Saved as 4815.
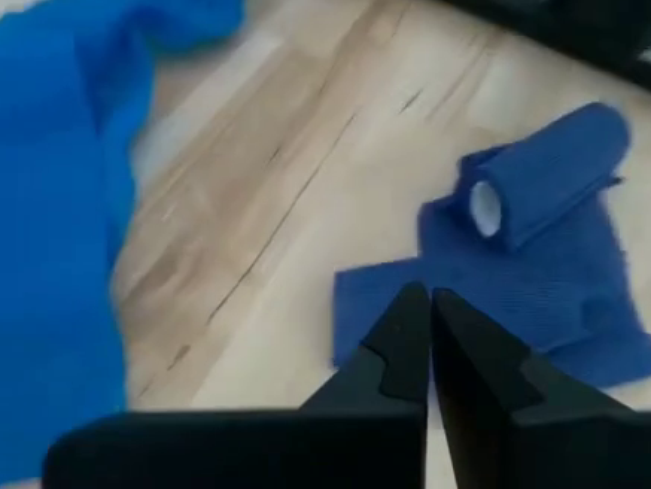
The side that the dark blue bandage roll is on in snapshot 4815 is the right.
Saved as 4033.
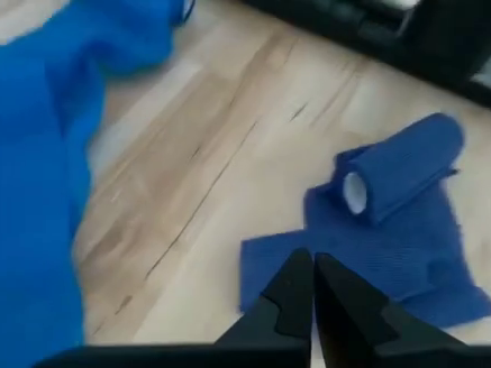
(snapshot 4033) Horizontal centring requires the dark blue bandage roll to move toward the left.
